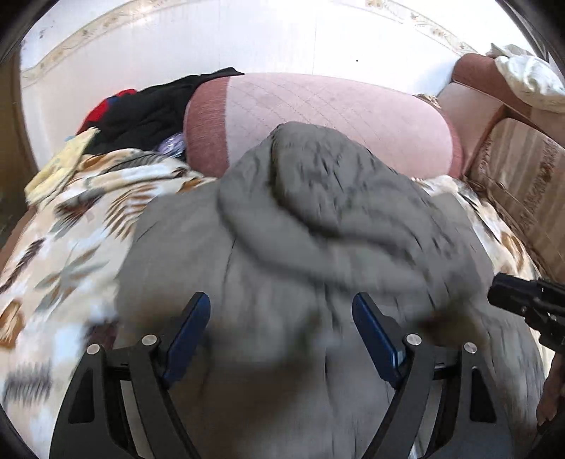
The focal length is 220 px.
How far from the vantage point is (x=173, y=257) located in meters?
0.172

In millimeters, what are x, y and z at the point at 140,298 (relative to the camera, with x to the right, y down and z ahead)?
(-119, 52, 150)

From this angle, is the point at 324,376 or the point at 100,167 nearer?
the point at 324,376

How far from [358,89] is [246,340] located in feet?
1.897

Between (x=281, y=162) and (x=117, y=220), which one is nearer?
(x=281, y=162)

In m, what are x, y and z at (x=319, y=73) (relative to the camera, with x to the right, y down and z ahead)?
(0.122, -0.525, 0.551)

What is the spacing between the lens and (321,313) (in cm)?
15.3

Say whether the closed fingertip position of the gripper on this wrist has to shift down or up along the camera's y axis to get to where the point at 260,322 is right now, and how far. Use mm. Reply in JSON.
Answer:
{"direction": "down", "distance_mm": 27}

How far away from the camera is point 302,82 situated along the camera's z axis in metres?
0.414

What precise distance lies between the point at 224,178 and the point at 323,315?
17.9 centimetres

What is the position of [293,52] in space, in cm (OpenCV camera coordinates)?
(3.9, -57.1, 49.3)

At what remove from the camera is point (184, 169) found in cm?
41.3

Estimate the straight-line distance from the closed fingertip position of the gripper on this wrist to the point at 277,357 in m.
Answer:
0.059

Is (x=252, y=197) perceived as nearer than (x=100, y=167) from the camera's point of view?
Yes

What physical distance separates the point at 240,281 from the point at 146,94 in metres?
0.629

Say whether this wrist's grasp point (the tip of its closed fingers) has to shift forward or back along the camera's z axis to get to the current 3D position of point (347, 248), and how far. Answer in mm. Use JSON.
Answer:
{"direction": "forward", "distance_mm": 33}

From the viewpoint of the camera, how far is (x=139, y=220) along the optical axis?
0.212 metres

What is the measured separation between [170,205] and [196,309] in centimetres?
17.2

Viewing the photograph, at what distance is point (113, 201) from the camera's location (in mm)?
320

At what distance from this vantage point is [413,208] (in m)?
0.193

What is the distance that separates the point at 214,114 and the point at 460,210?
0.505m

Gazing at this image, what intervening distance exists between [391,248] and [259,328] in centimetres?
12.3

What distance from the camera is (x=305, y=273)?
0.160 m

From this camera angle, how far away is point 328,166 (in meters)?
0.212

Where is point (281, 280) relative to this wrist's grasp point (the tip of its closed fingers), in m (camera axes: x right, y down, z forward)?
(0.000, -0.002, 0.032)

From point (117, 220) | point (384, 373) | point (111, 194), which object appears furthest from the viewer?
point (111, 194)

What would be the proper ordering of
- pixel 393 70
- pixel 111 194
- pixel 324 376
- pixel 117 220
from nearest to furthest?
pixel 324 376
pixel 117 220
pixel 111 194
pixel 393 70
